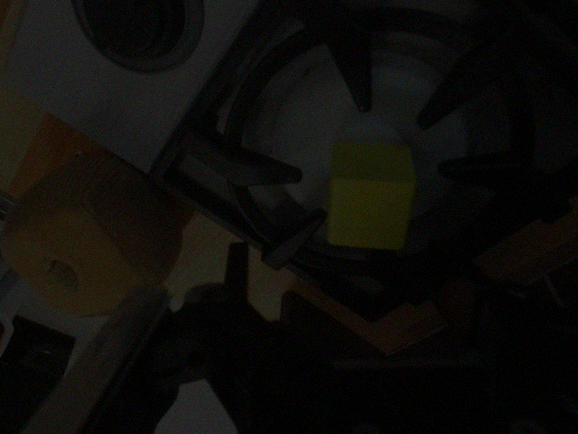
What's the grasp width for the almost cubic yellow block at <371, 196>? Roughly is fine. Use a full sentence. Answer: A gripper closing on the almost cubic yellow block at <371, 196> needs an opening of about 1 inch.
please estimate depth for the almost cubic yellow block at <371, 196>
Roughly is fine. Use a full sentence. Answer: From where the picture was taken, the almost cubic yellow block at <371, 196> is about 6 inches away.
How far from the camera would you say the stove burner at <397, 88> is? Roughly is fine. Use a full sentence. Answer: From where the picture was taken, the stove burner at <397, 88> is about 6 inches away.
